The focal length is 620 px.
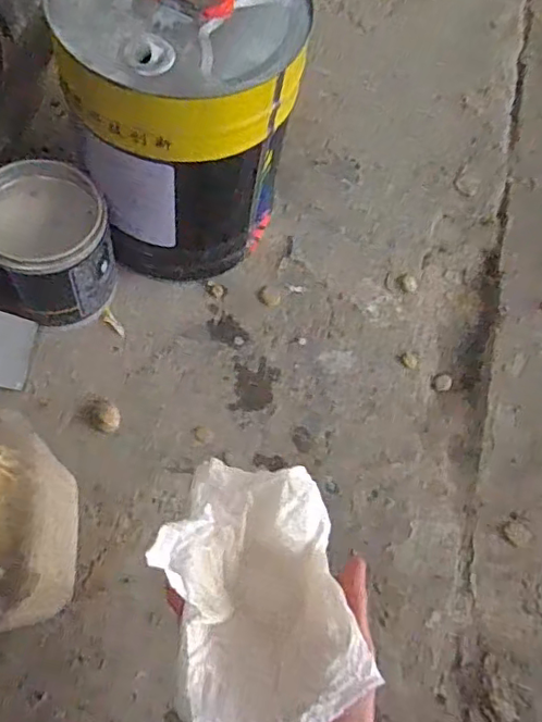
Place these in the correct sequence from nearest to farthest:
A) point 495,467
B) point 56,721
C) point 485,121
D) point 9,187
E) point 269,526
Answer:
1. point 269,526
2. point 56,721
3. point 9,187
4. point 495,467
5. point 485,121

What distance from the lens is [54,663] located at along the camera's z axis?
66.4 cm

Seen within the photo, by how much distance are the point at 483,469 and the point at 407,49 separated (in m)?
0.758

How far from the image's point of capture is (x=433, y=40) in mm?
1131

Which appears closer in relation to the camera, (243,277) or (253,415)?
(253,415)

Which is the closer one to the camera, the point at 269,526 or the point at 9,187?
the point at 269,526

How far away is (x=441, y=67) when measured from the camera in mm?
1101

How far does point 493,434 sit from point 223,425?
14.22 inches

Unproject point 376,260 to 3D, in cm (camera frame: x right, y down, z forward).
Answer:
(15.5, -15.0, 93.0)

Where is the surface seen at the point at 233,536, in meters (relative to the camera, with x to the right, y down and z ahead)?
(-0.025, 0.116, 0.414)

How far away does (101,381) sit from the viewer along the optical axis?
0.795 meters

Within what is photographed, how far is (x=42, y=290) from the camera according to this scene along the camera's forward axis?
0.774 meters

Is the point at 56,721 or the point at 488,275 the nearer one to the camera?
the point at 56,721

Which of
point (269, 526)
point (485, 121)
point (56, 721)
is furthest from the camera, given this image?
point (485, 121)

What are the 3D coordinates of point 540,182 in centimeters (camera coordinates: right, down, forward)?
(43.9, -29.3, 103.3)

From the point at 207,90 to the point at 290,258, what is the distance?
0.347 meters

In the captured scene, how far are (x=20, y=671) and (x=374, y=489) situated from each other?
447 mm

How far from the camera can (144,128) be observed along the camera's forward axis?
0.608 metres

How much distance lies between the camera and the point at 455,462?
82.4 cm

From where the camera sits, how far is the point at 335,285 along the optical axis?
897mm

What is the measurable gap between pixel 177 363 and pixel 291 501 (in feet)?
1.435

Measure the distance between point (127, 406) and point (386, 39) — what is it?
82.2 cm

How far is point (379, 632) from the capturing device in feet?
2.396
